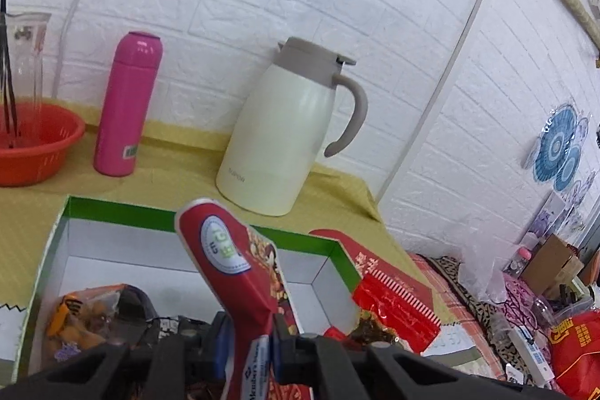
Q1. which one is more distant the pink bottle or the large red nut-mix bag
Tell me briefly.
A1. The pink bottle is more distant.

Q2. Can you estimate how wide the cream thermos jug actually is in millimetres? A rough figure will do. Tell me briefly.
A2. I'd say 147 millimeters.

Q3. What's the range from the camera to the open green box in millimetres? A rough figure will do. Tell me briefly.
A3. 301 millimeters or so.

